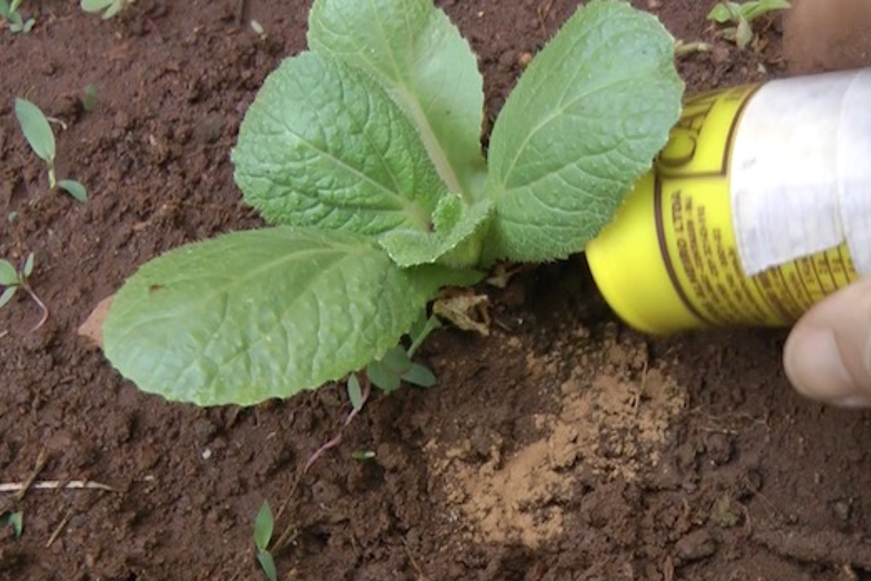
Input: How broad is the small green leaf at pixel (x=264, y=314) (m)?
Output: about 0.031 meters
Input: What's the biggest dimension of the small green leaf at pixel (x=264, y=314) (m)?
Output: about 0.069 meters
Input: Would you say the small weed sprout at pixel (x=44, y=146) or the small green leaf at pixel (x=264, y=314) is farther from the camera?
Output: the small weed sprout
